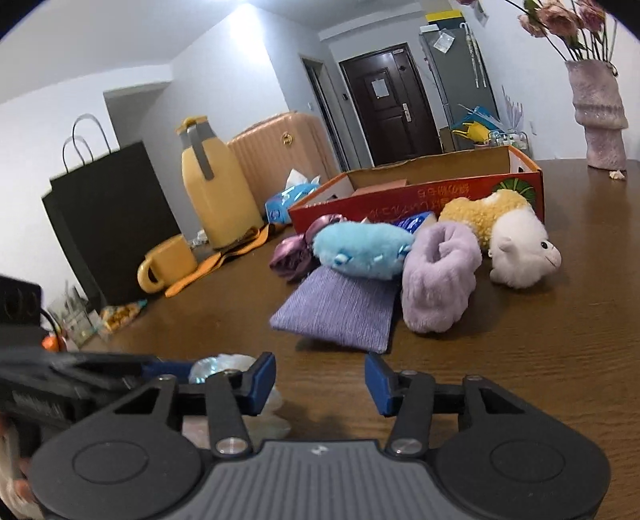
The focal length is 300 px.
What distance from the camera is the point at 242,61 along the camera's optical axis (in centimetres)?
237.6

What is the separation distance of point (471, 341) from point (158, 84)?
413.9 cm

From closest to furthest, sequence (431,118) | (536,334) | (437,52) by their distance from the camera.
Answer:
(536,334) → (437,52) → (431,118)

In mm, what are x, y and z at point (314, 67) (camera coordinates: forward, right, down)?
(3313, -98, -3114)

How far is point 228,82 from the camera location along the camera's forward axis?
8.383 ft

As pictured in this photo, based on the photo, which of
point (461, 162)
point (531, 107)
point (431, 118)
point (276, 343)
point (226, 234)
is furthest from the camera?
point (431, 118)

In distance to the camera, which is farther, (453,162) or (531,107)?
(531,107)

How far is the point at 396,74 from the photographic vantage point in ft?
12.051

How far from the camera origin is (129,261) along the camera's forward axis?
52.8 cm

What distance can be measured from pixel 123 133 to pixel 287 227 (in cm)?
467.6

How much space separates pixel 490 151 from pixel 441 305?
0.403 m

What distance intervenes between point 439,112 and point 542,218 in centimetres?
467.3

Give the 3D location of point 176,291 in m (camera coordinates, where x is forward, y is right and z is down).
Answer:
(0.500, -0.264, 0.003)

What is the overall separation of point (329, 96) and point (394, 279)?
4.323 m

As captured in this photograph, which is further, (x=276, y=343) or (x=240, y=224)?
(x=240, y=224)

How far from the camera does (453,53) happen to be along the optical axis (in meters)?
2.013

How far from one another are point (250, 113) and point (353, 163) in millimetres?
1795

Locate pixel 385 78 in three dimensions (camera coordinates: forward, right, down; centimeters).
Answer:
(378.0, 101.2, -334.9)

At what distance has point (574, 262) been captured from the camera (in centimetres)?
20.3

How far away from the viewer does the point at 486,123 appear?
78.38 inches

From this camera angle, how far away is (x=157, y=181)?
23.20 inches

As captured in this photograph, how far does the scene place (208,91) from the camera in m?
2.681
